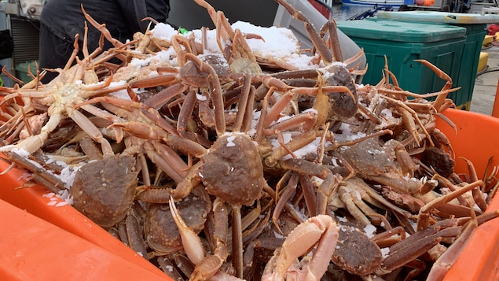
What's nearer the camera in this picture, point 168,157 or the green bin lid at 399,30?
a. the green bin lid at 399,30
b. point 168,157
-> b
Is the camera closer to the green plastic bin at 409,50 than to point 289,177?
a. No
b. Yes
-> a
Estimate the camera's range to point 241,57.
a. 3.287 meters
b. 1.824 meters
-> a
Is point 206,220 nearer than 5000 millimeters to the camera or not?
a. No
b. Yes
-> b
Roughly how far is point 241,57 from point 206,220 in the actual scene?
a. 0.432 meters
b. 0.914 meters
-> b
